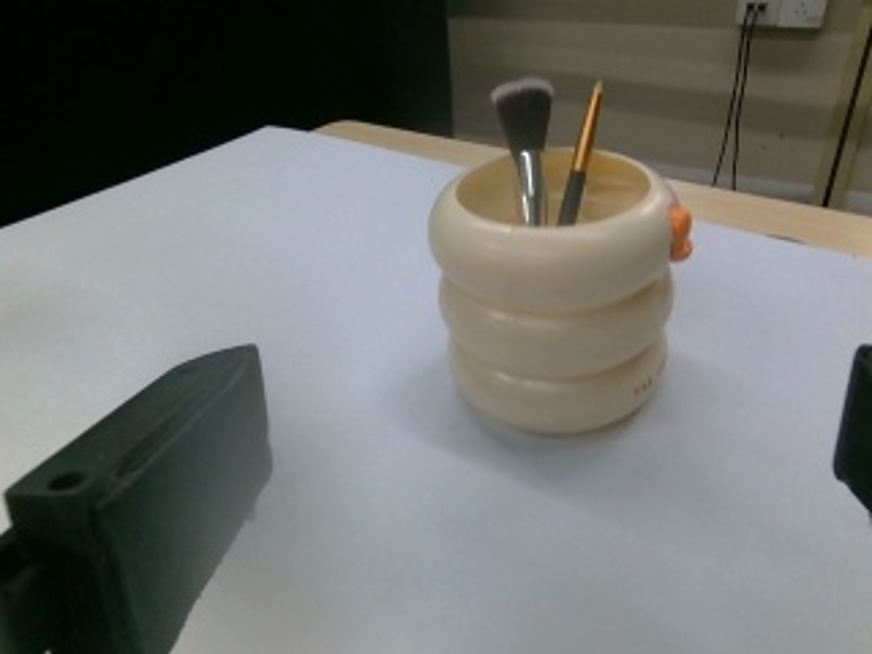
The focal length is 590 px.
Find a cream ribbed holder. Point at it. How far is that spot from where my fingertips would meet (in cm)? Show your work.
Where the fingertips would meet: pixel (544, 370), depth: about 11.2 cm
Cream ribbed holder: pixel (551, 292), depth: about 20.9 cm
Ahead = object depth - fingertip depth = 20.9 - 11.2 = 9.7 cm
Right of the fingertips: about 1.0 cm
Down from the fingertips: about -2.0 cm
Straight-line distance = sqrt(ahead^2 + right^2 + down^2) = sqrt(9.7^2 + 1.0^2 + (-2.0)^2) = 10.0 cm
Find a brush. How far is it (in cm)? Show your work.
Position in the image: (524, 96)
Edge pixels: (521, 80), (521, 211)
Apparent span = 211 - 80 = 131 px
Physical span: about 5.5 cm
Distance from the camera = focal length * physical span / apparent span = 590 * 5.5 / 131 = 24.8 cm
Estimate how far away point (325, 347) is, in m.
0.324
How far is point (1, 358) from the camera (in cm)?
33.6
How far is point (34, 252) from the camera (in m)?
0.445
